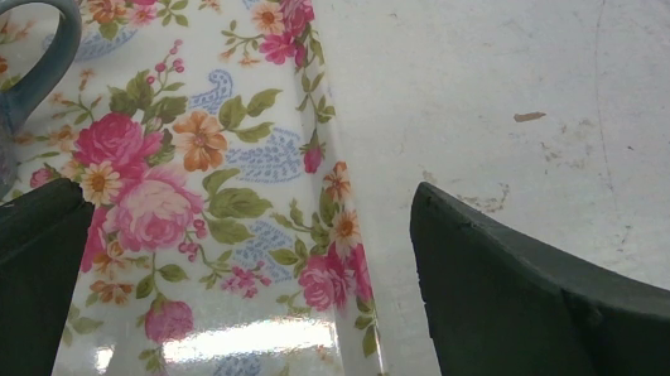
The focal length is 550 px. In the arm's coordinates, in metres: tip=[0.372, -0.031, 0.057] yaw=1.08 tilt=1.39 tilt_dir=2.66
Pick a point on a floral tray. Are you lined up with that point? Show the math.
Floral tray: at (222, 324)
Spot straight below the gripper: (250, 244)
Error right in the image ≈ -0.009 m
Error up in the image ≈ -0.028 m
Image right, in the arm's axes = (cos(yaw), sin(yaw)) = (cos(1.08), sin(1.08)) = (0.471, 0.882)
Image up, in the arm's axes = (-sin(yaw), cos(yaw)) = (-0.882, 0.471)
Move = error right × image right + error up × image up = -0.009 × (0.471, 0.882) + (-0.028) × (-0.882, 0.471) = (0.020, -0.021) m
Target = tip + move = (0.372, -0.031) + (0.020, -0.021) = (0.392, -0.052) m
Distance to move = √(0.020² + (-0.021)²) = 0.029 m
Lined up (within 0.02 m)? 0.029 ≥ 0.02, so no
